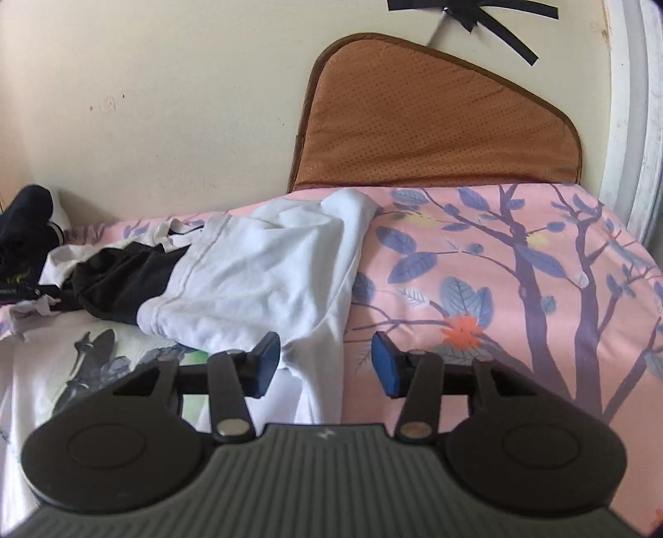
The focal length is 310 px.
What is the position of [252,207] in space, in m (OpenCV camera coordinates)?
(-0.091, -0.077, 0.394)

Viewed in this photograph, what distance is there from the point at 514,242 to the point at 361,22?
0.934 feet

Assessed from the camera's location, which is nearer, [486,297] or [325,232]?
[486,297]

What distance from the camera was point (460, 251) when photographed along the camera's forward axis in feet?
0.759

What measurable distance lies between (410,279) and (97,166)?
51.5 centimetres

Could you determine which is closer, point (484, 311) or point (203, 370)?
point (203, 370)

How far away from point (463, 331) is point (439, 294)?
33mm

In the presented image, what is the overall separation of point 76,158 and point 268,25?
0.403 metres

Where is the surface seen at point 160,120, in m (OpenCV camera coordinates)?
(-0.226, -0.206, 0.355)

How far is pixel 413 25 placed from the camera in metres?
0.258

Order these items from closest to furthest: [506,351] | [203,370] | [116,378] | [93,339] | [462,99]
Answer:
1. [203,370]
2. [506,351]
3. [116,378]
4. [93,339]
5. [462,99]

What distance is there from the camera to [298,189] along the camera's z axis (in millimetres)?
387

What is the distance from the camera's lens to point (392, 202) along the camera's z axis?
324 mm

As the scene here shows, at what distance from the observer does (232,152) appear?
0.379 metres

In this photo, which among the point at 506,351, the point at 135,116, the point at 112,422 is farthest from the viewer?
the point at 135,116

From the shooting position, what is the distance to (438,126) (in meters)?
0.311

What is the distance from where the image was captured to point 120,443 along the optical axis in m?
0.045

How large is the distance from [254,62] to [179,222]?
244mm

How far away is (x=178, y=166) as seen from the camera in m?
0.397

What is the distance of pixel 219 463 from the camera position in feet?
0.153

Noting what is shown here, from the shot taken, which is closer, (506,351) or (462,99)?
(506,351)

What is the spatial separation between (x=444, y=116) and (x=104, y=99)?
483mm

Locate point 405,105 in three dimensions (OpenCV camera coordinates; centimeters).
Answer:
(9.5, -18.1, 30.5)
